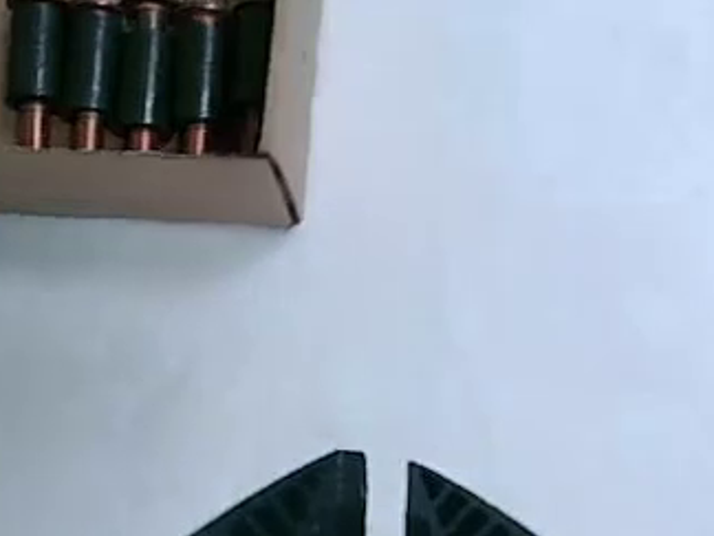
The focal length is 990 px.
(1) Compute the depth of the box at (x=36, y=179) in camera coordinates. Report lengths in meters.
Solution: Approximately 0.297 meters
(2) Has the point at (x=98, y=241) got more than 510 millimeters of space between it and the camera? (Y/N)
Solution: N
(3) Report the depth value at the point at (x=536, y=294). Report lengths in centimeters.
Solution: Approximately 30.3 centimeters
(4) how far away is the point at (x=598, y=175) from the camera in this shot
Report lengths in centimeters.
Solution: Approximately 31.4 centimeters
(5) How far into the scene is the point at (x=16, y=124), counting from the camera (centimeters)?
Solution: Approximately 33.3 centimeters
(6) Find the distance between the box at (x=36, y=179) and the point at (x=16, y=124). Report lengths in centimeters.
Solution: Approximately 4.4 centimeters
